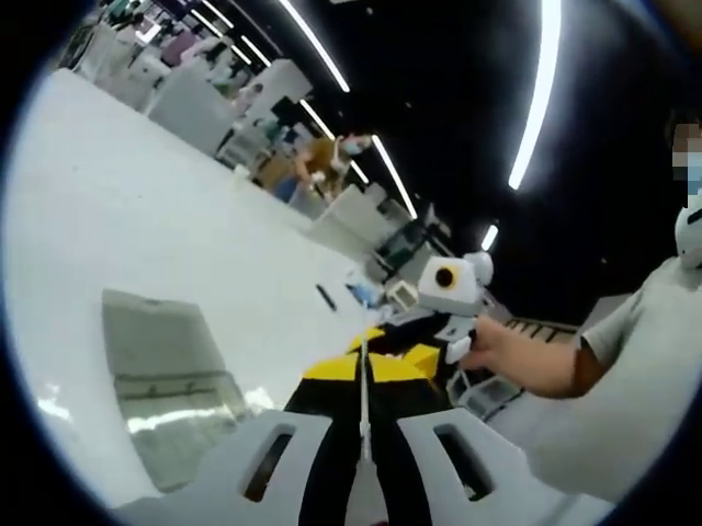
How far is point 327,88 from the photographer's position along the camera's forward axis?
4.340m

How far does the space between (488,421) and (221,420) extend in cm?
282.6

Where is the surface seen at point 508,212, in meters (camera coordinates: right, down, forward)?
(2.571, -0.742, 3.453)

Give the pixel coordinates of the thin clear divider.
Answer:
(363, 378)

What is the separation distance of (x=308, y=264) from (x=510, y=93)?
271.7cm

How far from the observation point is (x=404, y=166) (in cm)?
504.5

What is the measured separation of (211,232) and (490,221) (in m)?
4.695

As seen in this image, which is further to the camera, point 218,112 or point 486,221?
point 486,221

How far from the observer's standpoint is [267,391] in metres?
0.307

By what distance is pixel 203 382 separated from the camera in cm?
20.8

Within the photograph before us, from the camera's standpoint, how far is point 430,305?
0.857ft

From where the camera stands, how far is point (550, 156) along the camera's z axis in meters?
1.892

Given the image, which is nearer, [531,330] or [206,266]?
[206,266]

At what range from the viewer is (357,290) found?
113.3cm

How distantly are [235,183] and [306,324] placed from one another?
2.379 feet

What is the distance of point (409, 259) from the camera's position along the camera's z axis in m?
2.264

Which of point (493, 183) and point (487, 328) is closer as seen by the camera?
point (487, 328)

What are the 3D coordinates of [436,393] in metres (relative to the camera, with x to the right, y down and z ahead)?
(0.026, 0.048, 0.068)
